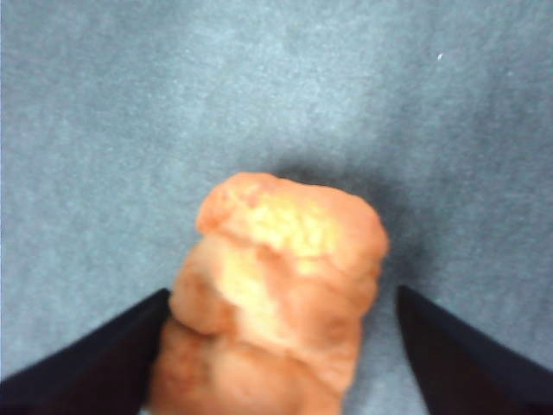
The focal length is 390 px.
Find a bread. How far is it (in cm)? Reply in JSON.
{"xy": [275, 289], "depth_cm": 9.8}
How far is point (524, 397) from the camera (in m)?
0.068
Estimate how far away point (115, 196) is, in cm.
14.8
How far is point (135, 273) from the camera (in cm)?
14.4
